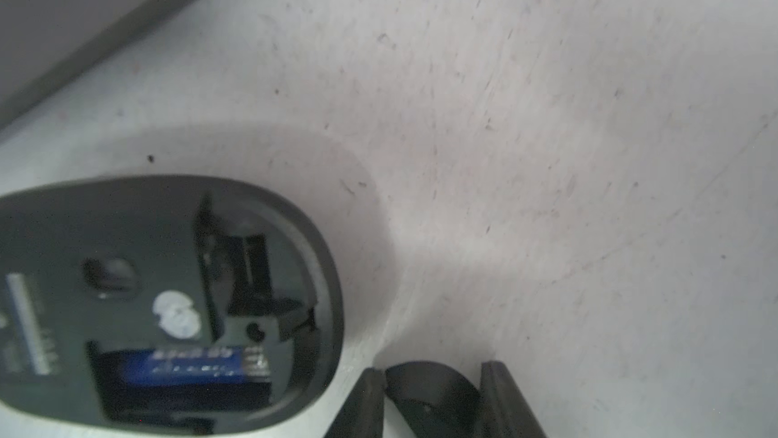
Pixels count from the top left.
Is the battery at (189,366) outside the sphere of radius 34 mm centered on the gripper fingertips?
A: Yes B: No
A: Yes

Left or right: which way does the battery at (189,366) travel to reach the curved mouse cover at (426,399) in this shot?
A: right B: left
A: right

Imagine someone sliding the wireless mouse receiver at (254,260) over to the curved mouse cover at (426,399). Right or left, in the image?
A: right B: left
A: right

